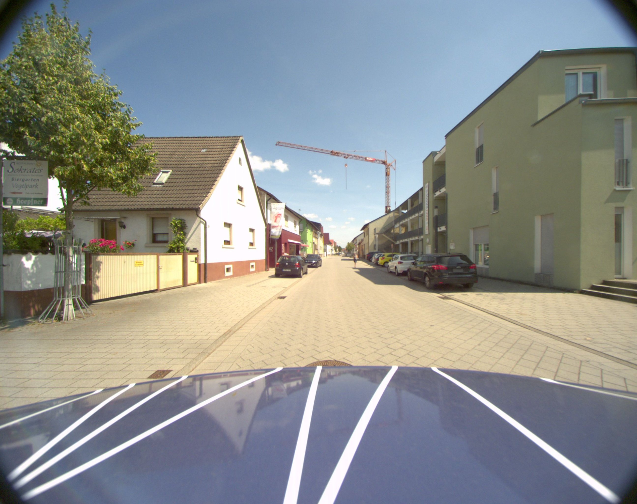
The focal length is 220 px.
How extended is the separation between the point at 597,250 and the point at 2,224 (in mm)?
17352

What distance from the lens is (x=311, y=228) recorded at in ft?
151

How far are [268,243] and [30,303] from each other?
45.2 feet

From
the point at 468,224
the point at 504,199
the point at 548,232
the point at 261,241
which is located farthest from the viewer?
the point at 261,241

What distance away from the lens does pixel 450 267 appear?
28.2 feet

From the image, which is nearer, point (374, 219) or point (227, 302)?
point (227, 302)

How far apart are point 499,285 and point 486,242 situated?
3.14 m

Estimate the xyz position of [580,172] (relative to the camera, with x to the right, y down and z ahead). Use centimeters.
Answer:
(862, -270, 741)

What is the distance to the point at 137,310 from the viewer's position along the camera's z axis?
258 inches

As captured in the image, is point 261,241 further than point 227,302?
Yes

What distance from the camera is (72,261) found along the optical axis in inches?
221

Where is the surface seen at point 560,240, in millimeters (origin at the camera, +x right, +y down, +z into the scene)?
(8669, -494, 8047)

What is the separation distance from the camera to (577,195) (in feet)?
24.6

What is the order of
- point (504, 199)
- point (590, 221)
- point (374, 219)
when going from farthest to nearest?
1. point (374, 219)
2. point (504, 199)
3. point (590, 221)

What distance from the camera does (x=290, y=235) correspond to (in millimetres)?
26050

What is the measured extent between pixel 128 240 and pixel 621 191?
1930cm

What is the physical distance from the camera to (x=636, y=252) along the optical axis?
23.6 ft

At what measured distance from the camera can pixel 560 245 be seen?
8.04 meters

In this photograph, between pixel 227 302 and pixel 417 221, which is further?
pixel 417 221

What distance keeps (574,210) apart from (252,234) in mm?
16065

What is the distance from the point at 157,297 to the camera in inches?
323

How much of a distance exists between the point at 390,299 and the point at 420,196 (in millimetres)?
24328

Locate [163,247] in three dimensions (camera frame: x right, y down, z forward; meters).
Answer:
(-7.33, -0.33, 10.46)
